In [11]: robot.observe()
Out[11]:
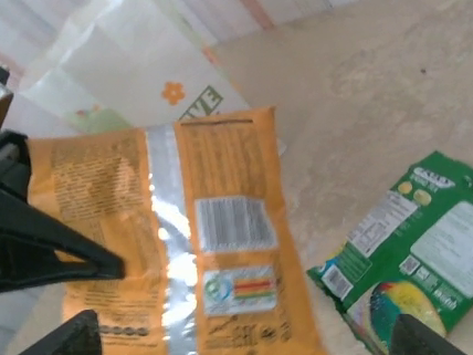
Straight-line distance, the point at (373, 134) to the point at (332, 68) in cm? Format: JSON {"value_cm": 15.8}
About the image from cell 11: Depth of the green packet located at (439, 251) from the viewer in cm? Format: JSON {"value_cm": 32.0}
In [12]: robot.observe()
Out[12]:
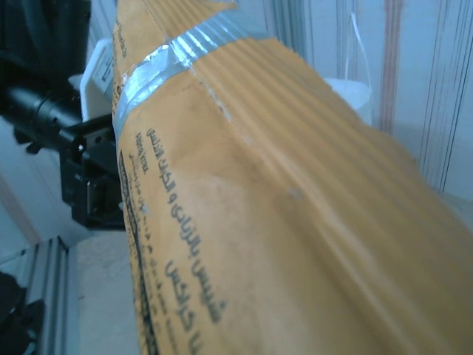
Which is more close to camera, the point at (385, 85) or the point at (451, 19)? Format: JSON {"value": "point at (451, 19)"}
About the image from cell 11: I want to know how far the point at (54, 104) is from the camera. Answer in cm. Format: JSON {"value_cm": 45.0}
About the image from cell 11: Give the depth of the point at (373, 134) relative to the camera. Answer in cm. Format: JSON {"value_cm": 47.5}
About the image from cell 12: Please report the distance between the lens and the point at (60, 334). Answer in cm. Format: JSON {"value_cm": 45.8}
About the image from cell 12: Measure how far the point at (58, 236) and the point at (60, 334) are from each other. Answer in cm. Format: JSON {"value_cm": 32.3}
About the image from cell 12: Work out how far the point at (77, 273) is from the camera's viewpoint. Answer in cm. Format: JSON {"value_cm": 57.9}
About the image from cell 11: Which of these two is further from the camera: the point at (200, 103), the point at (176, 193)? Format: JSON {"value": "point at (200, 103)"}
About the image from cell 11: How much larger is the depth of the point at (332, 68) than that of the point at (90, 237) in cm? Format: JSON {"value_cm": 35.9}
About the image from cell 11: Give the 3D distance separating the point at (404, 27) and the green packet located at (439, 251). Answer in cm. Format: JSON {"value_cm": 33.8}
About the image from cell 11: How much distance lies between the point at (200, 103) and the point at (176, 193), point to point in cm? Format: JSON {"value_cm": 26.7}
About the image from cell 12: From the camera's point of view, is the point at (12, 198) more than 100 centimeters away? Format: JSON {"value": false}
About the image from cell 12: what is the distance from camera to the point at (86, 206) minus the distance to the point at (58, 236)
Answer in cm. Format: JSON {"value_cm": -52.3}
